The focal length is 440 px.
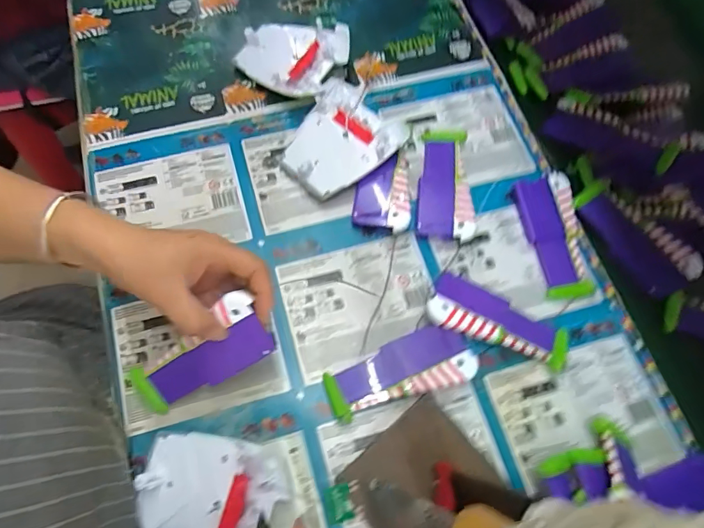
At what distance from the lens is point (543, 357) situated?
382mm

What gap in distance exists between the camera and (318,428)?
0.358 metres

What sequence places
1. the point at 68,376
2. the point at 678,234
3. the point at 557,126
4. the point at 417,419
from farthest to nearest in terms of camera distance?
the point at 557,126 > the point at 678,234 > the point at 417,419 > the point at 68,376

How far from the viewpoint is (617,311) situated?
0.418 metres

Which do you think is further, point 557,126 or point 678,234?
point 557,126

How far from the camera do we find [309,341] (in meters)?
0.383

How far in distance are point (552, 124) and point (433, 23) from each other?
0.595 feet

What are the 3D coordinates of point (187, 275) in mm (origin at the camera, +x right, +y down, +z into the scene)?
(-116, 8, 303)

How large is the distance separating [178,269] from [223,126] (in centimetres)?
20.6

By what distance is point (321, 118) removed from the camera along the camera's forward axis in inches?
17.37

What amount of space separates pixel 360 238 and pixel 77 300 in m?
0.301

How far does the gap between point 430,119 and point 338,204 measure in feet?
0.468

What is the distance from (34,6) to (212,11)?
1.121ft

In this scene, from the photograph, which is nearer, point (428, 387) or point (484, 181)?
point (428, 387)

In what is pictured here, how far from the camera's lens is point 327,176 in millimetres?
427

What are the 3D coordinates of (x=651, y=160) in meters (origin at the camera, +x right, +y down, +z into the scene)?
(0.289, -0.100, 0.454)

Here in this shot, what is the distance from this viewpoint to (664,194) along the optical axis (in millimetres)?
460

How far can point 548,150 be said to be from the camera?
1.557 feet

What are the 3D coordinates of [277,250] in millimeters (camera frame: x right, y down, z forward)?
(-69, -13, 408)

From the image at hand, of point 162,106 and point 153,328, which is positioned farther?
point 162,106

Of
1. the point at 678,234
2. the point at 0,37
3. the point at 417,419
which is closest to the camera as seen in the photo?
the point at 417,419

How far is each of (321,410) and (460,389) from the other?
11.7 cm

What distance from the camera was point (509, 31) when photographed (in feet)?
1.696
